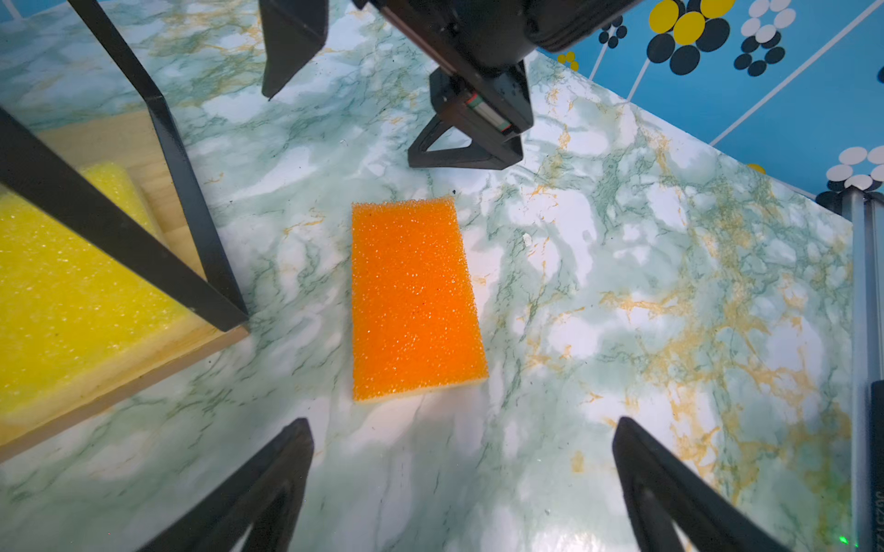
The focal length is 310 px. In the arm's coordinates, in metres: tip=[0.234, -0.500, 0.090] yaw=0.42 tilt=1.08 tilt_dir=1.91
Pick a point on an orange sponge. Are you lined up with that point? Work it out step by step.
Orange sponge: at (419, 349)
Spot straight below the gripper: (439, 455)
Gap right in the image: about -0.013 m
Gap up in the image: about 0.044 m
Image right, in the arm's axes = (cos(yaw), sin(yaw)) = (cos(0.42), sin(0.42)) = (0.913, 0.408)
Image up, in the arm's axes = (-sin(yaw), cos(yaw)) = (-0.408, 0.913)
Move = gap right * image right + gap up * image up = -0.013 * (0.913, 0.408) + 0.044 * (-0.408, 0.913) = (-0.030, 0.035) m
New position = tip + move = (0.234, -0.500) + (-0.030, 0.035) = (0.204, -0.465) m
Distance to move = sqrt((-0.030)^2 + 0.035^2) = 0.046 m
Lined up (within 0.02 m)? 0.046 >= 0.02, so no
